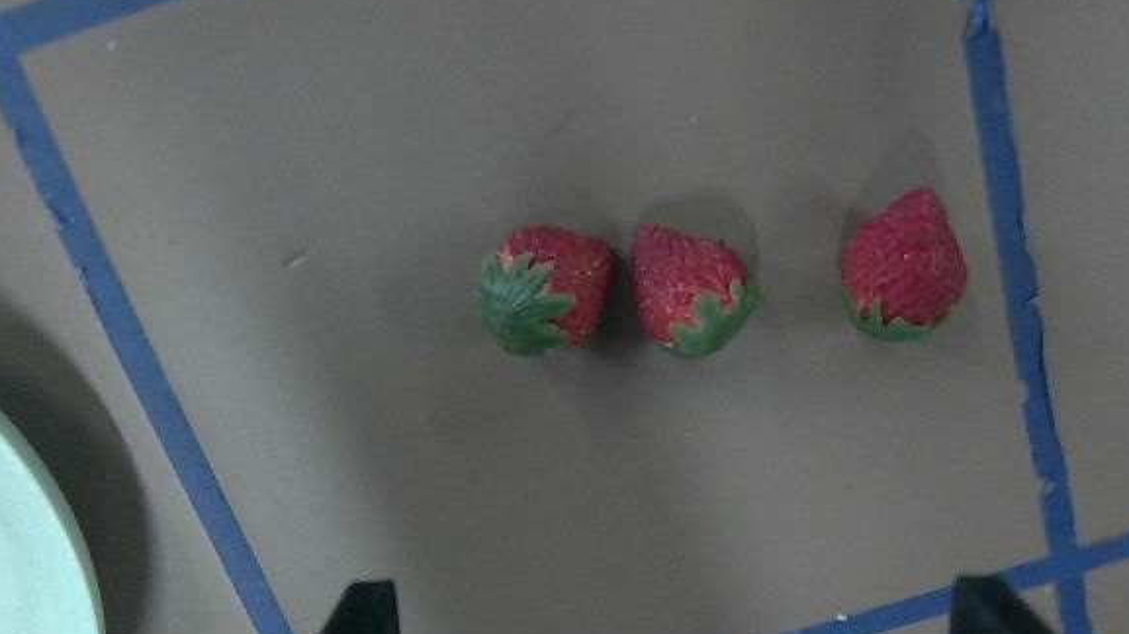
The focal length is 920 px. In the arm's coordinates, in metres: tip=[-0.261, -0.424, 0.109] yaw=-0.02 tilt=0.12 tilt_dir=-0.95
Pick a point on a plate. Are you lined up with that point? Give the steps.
Plate: pixel (32, 593)
Going straight down, the gripper lands at: (628, 402)
Error right in the image ≈ -0.165 m
Error up in the image ≈ -0.043 m
Image right, in the arm's axes = (cos(yaw), sin(yaw)) = (cos(-0.02), sin(-0.02)) = (1.000, -0.020)
Image up, in the arm's axes = (-sin(yaw), cos(yaw)) = (0.020, 1.000)
Move = error right × image right + error up × image up = -0.165 × (1.000, -0.020) + (-0.043) × (0.020, 1.000) = (-0.166, -0.040) m
Goal = tip + move = (-0.261, -0.424) + (-0.166, -0.040) = (-0.427, -0.464) m
Length of the move = √((-0.166)² + (-0.040)²) = 0.171 m
Lined up (within 0.02 m)? 0.171 ≥ 0.02, so no
